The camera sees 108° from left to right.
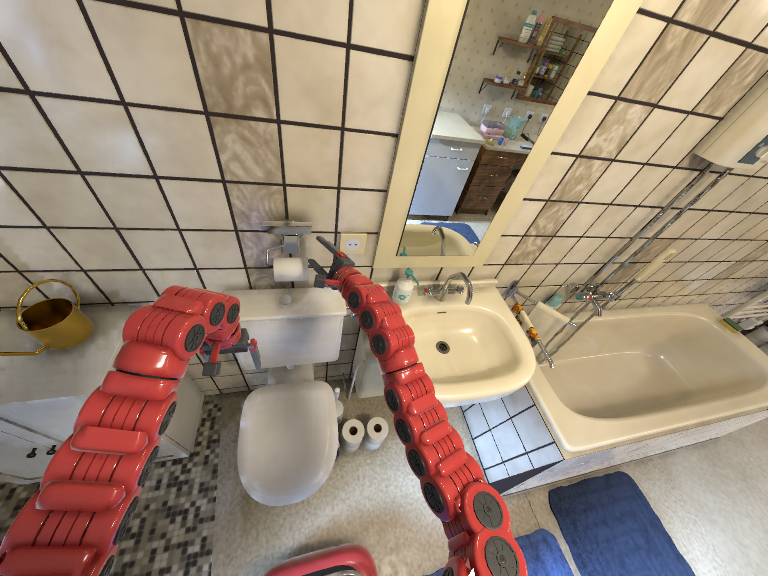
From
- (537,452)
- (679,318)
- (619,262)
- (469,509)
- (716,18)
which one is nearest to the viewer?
(469,509)

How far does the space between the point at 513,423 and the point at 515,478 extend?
0.25m

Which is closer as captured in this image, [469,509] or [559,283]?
[469,509]

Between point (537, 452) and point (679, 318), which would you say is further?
point (679, 318)

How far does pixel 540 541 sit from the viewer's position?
1.35m

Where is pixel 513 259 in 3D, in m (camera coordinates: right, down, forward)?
(0.532, -0.117, 1.154)

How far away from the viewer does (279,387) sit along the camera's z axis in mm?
1189

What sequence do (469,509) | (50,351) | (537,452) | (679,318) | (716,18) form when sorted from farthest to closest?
(679,318)
(537,452)
(50,351)
(716,18)
(469,509)

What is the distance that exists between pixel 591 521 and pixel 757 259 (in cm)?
174.5

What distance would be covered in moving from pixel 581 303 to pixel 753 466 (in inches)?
66.18

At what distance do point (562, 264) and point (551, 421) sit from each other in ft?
2.21

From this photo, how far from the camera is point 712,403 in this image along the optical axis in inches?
54.42

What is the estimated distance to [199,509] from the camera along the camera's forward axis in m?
1.22

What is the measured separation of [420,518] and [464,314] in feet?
3.32

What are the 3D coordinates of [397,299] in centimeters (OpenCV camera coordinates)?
(5.1, 4.3, 105.1)

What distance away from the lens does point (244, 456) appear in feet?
3.31

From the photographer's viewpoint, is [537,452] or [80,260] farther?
[537,452]

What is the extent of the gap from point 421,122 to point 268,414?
1.14 meters

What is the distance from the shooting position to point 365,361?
1.18m

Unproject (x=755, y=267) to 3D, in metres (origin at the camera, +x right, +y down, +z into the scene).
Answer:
(2.233, -0.123, 1.688)

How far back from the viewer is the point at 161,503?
3.961 ft

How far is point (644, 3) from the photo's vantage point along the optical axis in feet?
1.93

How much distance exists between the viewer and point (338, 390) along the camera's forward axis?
1.28 metres
